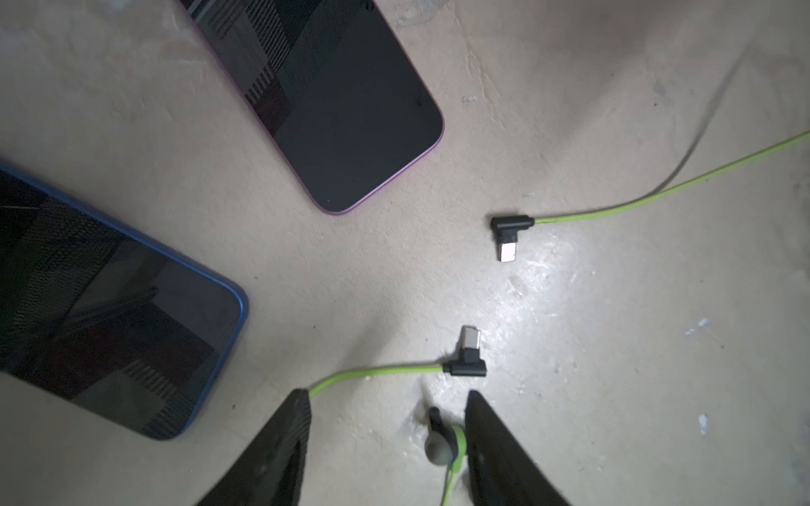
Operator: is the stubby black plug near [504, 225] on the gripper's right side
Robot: Yes.
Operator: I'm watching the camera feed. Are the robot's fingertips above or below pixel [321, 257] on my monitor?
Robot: Below.
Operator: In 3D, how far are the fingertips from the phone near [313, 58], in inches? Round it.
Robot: 5 inches.
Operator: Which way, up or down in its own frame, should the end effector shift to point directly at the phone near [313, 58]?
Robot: Up.
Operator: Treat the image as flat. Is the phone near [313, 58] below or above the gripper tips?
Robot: Above.
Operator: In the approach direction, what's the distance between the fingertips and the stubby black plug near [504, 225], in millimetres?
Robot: 60 millimetres.
